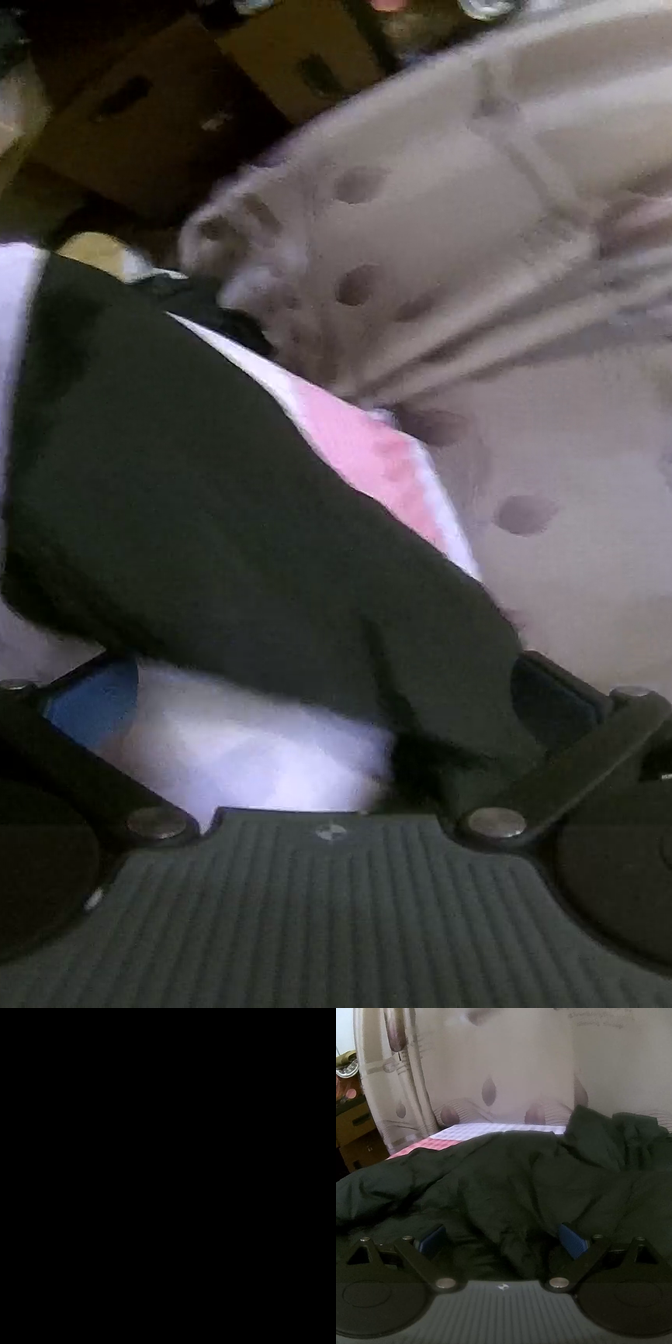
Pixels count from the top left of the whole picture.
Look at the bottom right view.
which one is more distant the point at x=382, y=1041 or the point at x=363, y=1181 -> The point at x=382, y=1041
What's the range from the camera to the large dark green jacket at x=518, y=1184, in centimeters? -> 19.6 cm
From the point at x=456, y=1109, how far is the point at x=646, y=1123, in centimeters? -> 50.3 cm
Depth of the point at x=456, y=1109 from the viewer, in centimeters? -> 55.6 cm
Distance of the point at x=546, y=1046 from the lens, in centimeters? -> 32.1 cm
Tell which is farther away: the point at x=646, y=1123 or the point at x=480, y=1254. -> The point at x=646, y=1123
